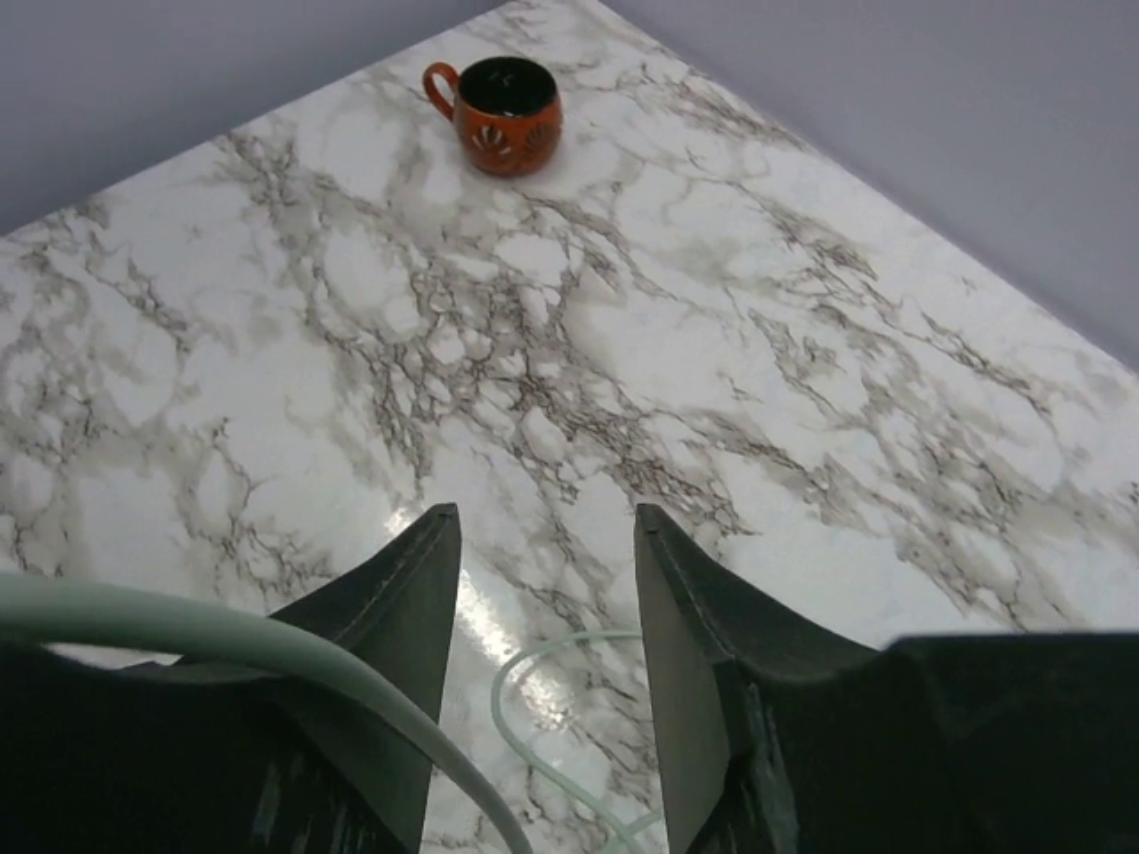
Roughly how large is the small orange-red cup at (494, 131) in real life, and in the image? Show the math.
Physical size ≈ 8.6 cm
Edge pixels: (488, 59), (499, 175)
Apparent size = √((499 - 488)² + (175 - 59)²) = 117 px
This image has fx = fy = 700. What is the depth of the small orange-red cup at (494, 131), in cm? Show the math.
Depth = focal length · physical size / apparent size = 700 · 8.6 / 117 = 51.5 cm
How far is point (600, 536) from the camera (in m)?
0.403
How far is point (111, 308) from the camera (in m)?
0.476
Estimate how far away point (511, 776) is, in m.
0.342
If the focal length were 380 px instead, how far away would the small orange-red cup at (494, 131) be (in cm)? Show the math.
Depth = focal length · physical size / apparent size = 380 · 8.6 / 117 = 27.9 cm
